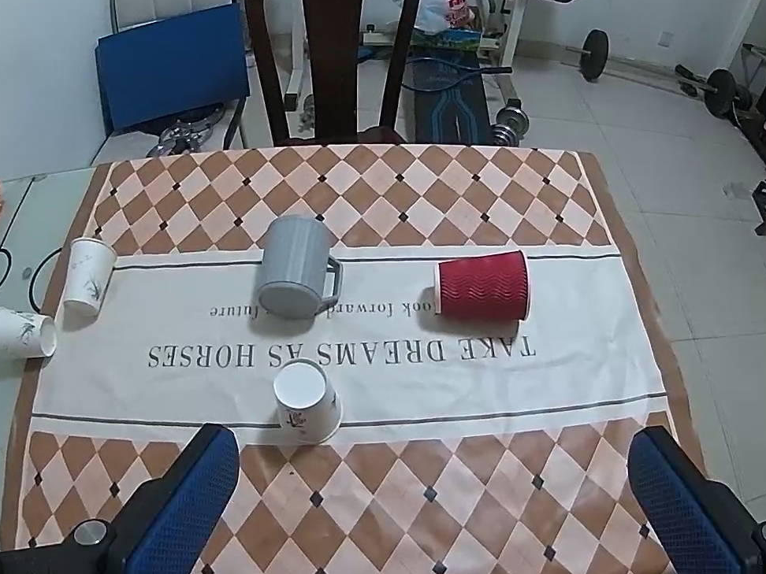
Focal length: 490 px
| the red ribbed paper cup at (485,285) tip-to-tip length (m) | 0.10 |
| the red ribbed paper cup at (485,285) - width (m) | 0.07 |
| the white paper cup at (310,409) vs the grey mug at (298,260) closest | white paper cup |
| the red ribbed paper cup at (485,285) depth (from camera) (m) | 0.51 |
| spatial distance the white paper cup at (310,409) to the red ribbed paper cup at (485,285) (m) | 0.22 |
